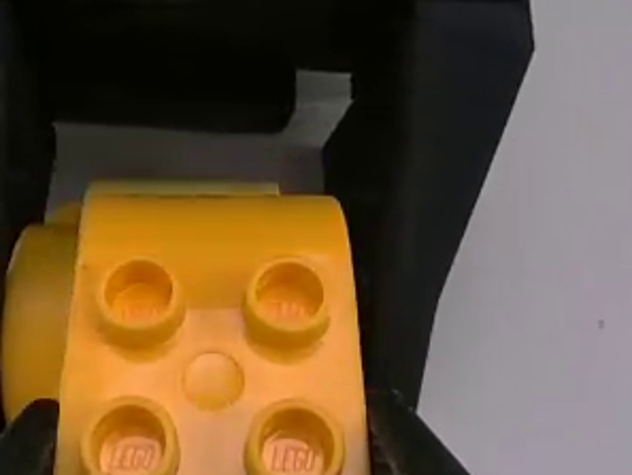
The spot at (388, 135) has a depth from the camera of 0.133 metres.
The spot at (458, 431) has a depth from the camera of 0.159 metres.
The spot at (326, 454) has a depth from the camera of 0.087 metres.
The spot at (441, 99) has a depth from the camera of 0.125 metres.
The spot at (145, 43) has a depth from the camera of 0.140 metres.
The spot at (326, 148) has a depth from the camera of 0.182 metres.
